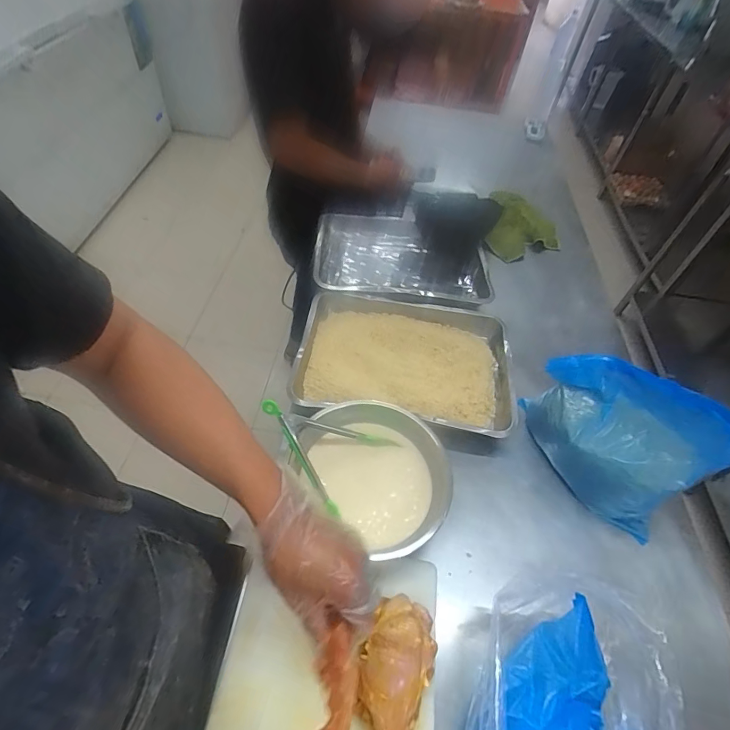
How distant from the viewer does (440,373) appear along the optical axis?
77.5 cm

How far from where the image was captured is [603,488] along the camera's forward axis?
2.066 ft

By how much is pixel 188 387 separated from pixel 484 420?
0.507 meters

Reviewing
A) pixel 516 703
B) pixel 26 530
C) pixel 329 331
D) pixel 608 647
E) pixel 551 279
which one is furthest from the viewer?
pixel 551 279

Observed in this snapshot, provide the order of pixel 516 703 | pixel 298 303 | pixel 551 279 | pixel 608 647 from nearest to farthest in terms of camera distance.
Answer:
pixel 516 703 < pixel 608 647 < pixel 551 279 < pixel 298 303

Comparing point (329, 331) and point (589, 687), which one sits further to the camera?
point (329, 331)

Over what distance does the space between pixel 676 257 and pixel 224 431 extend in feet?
8.323

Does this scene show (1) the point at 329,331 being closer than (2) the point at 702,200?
Yes

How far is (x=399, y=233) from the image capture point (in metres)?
1.047

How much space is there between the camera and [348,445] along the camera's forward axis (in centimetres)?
65.3

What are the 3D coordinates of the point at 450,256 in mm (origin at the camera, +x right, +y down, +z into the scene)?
(213, -270, 1051)

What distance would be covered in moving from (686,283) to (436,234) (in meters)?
1.967

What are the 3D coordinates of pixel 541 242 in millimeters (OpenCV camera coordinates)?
(467, -324, 1118)

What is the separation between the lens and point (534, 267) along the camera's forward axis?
106.2 cm

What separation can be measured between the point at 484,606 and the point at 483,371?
0.385 meters

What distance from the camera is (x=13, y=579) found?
0.213 m

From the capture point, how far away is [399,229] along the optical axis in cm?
104.6

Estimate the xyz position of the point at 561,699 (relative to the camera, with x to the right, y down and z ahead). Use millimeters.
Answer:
(210, 357, 452)

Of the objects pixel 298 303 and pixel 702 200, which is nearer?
pixel 298 303

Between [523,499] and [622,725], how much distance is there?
0.311 meters

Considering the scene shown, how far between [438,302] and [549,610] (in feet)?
1.809

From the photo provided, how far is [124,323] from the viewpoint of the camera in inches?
16.07

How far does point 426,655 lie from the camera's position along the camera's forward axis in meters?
0.491
